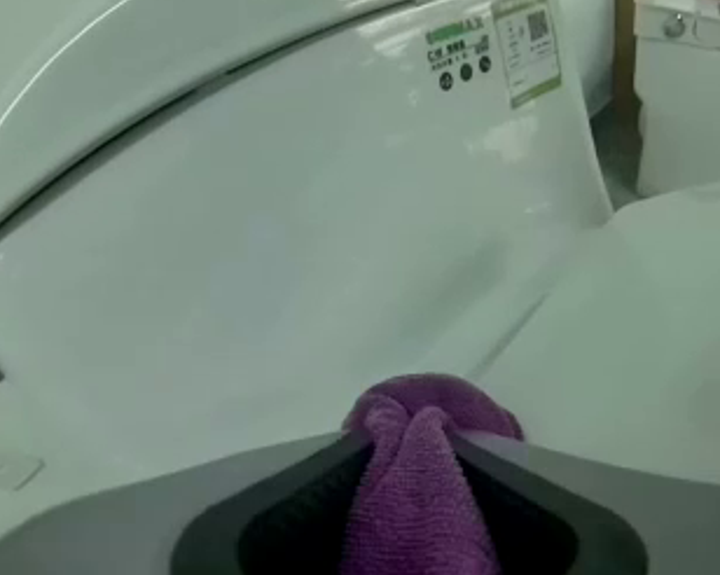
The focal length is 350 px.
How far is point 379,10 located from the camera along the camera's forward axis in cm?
13.7

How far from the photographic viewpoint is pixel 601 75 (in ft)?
2.856

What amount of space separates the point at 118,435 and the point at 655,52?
3.228ft

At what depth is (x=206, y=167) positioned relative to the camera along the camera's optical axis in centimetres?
12.5

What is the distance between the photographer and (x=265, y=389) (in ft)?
0.557

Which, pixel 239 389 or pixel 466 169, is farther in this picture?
pixel 466 169

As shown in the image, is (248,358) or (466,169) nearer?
(248,358)

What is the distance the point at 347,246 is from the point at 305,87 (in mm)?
76

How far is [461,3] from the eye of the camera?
15.4 cm

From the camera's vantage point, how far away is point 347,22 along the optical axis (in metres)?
0.133

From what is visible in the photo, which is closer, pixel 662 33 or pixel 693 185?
pixel 662 33

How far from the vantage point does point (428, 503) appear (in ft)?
0.250

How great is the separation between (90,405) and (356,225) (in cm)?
14.0

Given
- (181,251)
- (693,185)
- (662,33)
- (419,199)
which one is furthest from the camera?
(693,185)

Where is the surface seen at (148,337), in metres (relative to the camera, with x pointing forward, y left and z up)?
(0.130, 0.083, -0.020)

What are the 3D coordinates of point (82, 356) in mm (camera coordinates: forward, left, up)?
(116, 104, -27)

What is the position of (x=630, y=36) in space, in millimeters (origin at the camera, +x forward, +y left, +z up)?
(764, -837, 786)

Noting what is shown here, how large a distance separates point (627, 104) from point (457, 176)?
125.6cm

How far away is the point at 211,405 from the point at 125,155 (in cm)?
11.0

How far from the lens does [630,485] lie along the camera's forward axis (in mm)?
57

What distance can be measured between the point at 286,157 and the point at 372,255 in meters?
0.068

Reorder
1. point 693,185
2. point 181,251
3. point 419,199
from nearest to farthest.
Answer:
point 181,251 < point 419,199 < point 693,185

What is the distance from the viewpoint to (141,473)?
0.466ft
